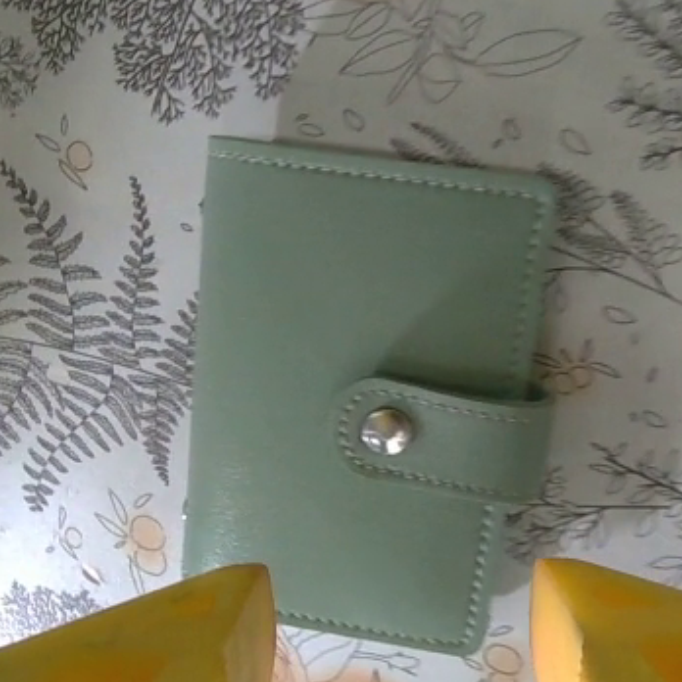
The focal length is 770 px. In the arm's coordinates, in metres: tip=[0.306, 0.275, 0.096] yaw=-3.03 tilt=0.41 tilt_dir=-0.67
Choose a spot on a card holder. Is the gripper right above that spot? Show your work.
Card holder: pixel (330, 328)
Spot straight below the gripper: (487, 445)
Gap right in the picture ≈ -0.033 m
Gap up in the picture ≈ 0.022 m
Picture right, in the arm's axes = (cos(yaw), sin(yaw)) = (cos(-3.03), sin(-3.03)) = (-0.994, -0.111)
Picture up, in the arm's axes = (-sin(yaw), cos(yaw)) = (0.111, -0.994)
Move = gap right · picture right + gap up · picture up = -0.033 · (-0.994, -0.111) + 0.022 · (0.111, -0.994) = (0.035, -0.018) m
Goal = tip + move = (0.306, 0.275) + (0.035, -0.018) = (0.341, 0.257) m
Distance to move = √(0.035² + (-0.018)²) = 0.039 m
Lined up (within 0.02 m)? 0.039 ≥ 0.02, so no
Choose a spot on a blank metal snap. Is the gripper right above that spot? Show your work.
Blank metal snap: pixel (385, 432)
Spot straight below the gripper: (487, 445)
Gap right in the picture ≈ -0.020 m
Gap up in the picture ≈ 0.002 m
Picture right, in the arm's axes = (cos(yaw), sin(yaw)) = (cos(-3.03), sin(-3.03)) = (-0.994, -0.111)
Picture up, in the arm's axes = (-sin(yaw), cos(yaw)) = (0.111, -0.994)
Move = gap right · picture right + gap up · picture up = -0.020 · (-0.994, -0.111) + 0.002 · (0.111, -0.994) = (0.020, 0.000) m
Goal = tip + move = (0.306, 0.275) + (0.020, 0.000) = (0.326, 0.275) m
Distance to move = √(0.020² + 0.000²) = 0.02000 m
Lined up (within 0.02 m)? 0.02000 ≥ 0.02, so no
